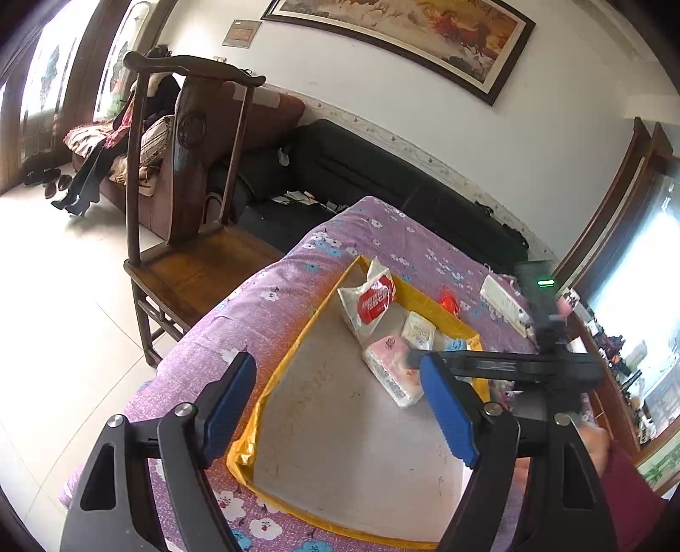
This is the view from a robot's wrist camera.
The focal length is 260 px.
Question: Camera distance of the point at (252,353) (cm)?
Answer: The point at (252,353) sits about 21.9 cm away.

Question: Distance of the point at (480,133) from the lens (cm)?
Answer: It's roughly 140.8 cm from the lens.

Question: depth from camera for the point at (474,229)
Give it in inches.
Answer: Depth: 60.9 in.

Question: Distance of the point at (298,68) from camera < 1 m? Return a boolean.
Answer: False

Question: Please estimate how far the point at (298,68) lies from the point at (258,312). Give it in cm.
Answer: I'd say 206.6 cm.

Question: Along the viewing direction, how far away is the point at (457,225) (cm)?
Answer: The depth is 155.0 cm.

